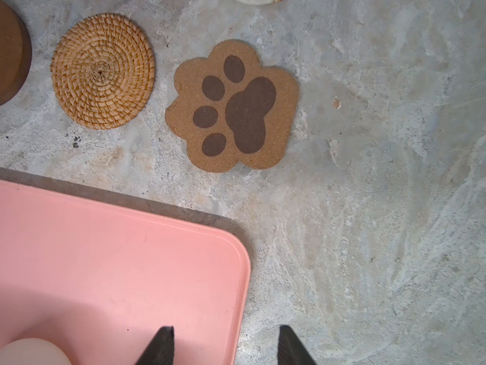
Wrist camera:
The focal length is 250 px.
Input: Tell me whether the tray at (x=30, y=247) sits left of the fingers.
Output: Yes.
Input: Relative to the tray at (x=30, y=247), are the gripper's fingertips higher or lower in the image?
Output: Lower.
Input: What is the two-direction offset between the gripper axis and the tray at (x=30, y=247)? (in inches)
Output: Left by 7.6 inches, then down by 2.8 inches.
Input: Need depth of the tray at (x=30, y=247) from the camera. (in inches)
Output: 10.2 inches.
